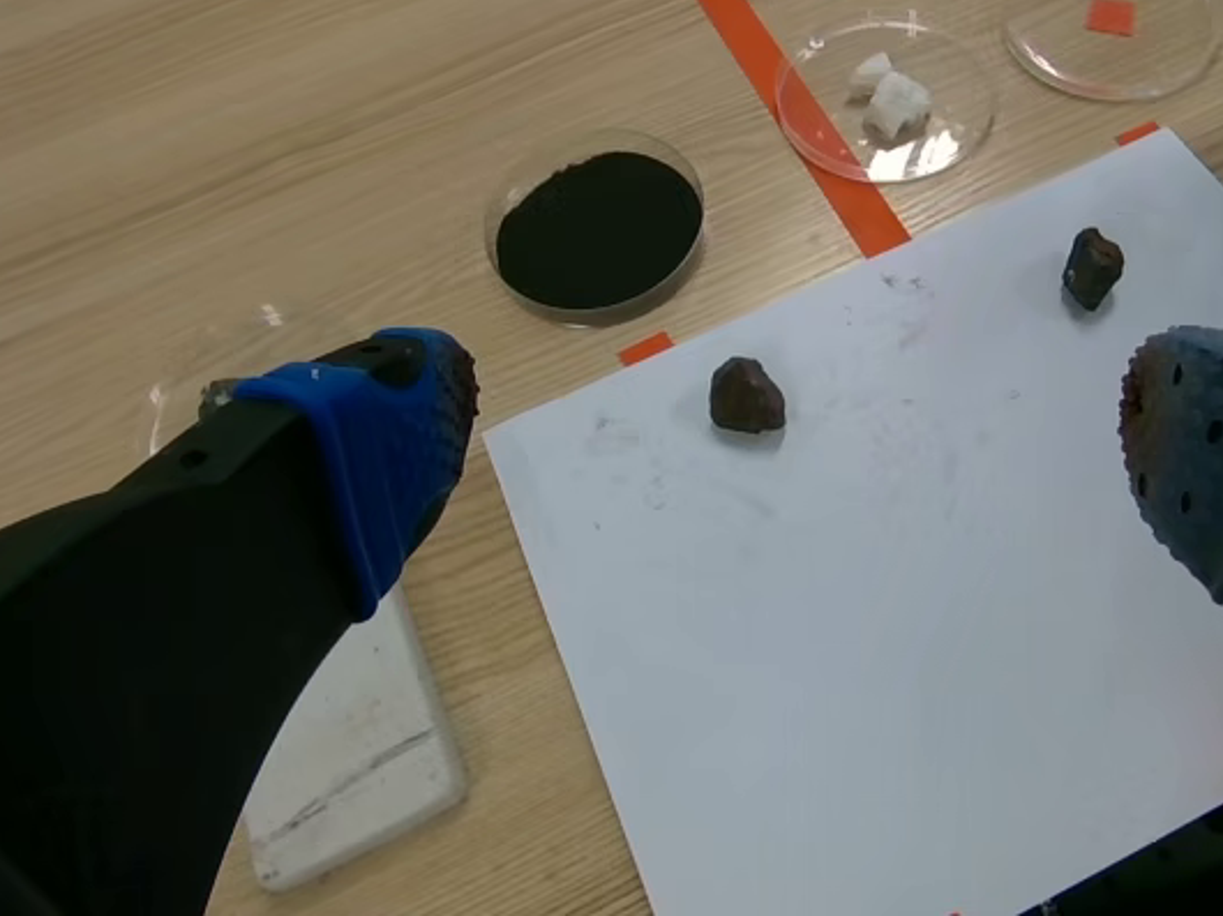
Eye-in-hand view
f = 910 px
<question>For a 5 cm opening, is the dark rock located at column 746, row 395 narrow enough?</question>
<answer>Yes</answer>
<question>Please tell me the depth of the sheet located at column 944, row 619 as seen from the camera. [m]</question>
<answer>0.290 m</answer>
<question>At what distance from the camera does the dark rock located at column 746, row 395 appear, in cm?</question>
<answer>31.3 cm</answer>
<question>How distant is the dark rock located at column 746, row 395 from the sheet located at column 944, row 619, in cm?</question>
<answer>9.8 cm</answer>
